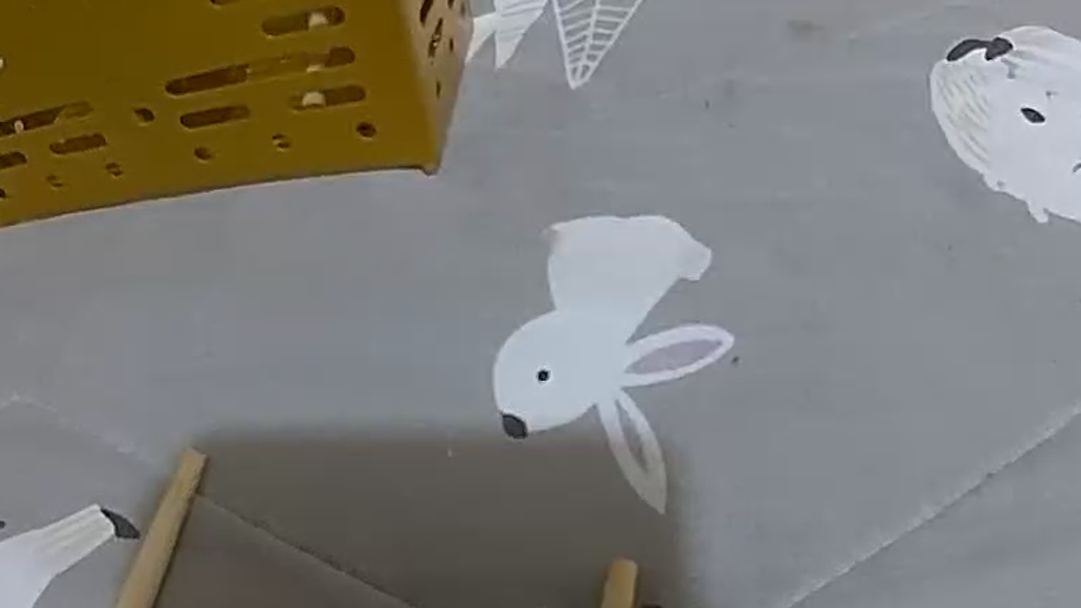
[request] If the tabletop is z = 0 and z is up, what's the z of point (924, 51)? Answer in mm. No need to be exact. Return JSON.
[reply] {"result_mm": 0}
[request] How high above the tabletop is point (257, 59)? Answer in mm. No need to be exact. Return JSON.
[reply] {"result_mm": 33}
